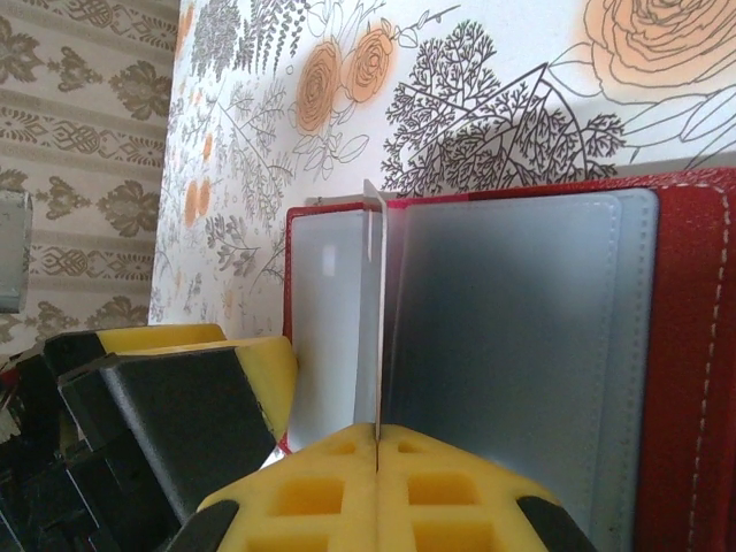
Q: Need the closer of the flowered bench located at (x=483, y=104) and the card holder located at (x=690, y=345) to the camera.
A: The card holder
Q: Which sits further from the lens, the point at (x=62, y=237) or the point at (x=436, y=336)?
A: The point at (x=62, y=237)
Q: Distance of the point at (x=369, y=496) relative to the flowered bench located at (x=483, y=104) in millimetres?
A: 98 mm
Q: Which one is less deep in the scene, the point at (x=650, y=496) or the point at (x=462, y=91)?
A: The point at (x=650, y=496)
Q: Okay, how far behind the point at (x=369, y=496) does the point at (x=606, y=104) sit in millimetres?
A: 27 mm
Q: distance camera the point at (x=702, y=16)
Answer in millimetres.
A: 78 mm
